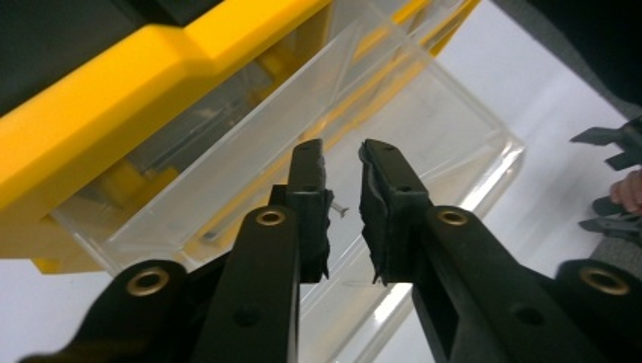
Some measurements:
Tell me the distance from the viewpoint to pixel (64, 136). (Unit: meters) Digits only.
0.080
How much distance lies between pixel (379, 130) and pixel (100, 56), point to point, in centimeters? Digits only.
37.1
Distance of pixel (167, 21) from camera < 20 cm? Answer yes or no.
yes
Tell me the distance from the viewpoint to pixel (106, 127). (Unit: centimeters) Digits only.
8.4
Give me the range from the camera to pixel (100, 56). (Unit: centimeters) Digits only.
8.6
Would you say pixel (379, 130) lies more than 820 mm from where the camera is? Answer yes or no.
no
